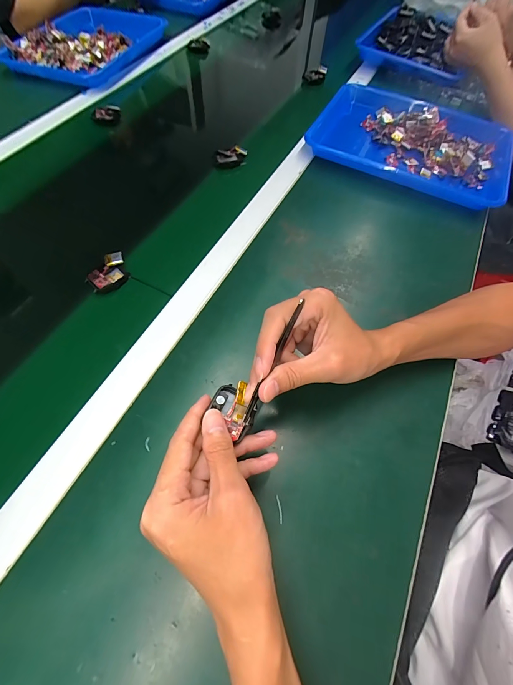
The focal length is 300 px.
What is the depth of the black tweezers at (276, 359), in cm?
23.3
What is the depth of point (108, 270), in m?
0.377
